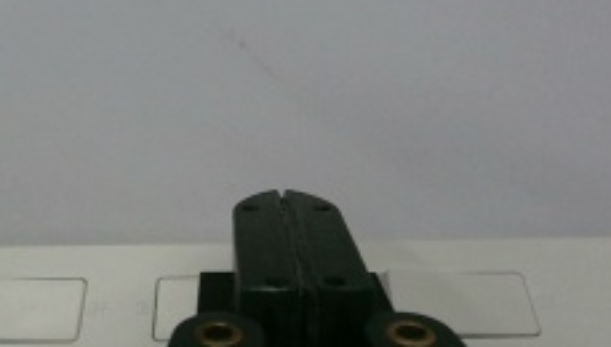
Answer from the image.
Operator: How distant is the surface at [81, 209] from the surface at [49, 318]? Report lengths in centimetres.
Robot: 5.0
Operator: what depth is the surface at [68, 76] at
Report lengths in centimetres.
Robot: 18.3
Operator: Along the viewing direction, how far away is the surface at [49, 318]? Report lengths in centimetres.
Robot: 10.5
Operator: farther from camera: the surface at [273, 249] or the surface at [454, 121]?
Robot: surface at [454, 121]
